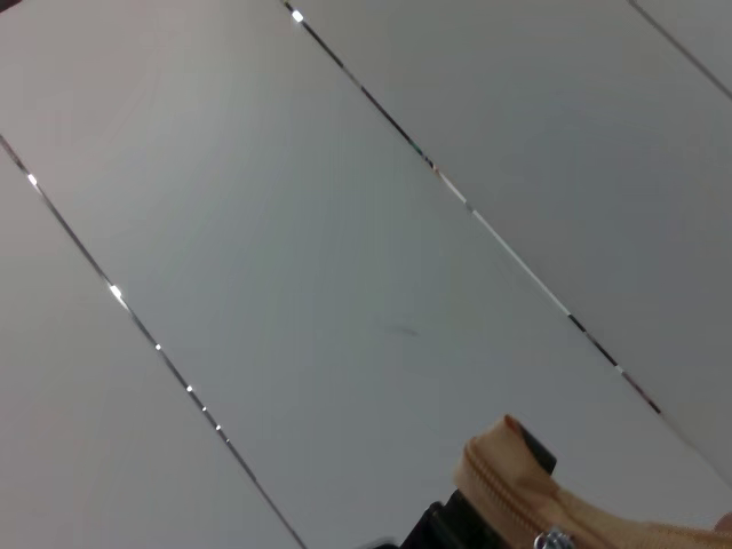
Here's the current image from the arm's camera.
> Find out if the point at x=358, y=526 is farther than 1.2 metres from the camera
No
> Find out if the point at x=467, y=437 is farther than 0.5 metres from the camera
Yes
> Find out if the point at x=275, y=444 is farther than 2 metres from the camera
No
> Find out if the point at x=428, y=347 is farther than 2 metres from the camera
No
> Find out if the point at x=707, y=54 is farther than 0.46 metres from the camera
Yes
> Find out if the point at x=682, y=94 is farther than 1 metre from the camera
No
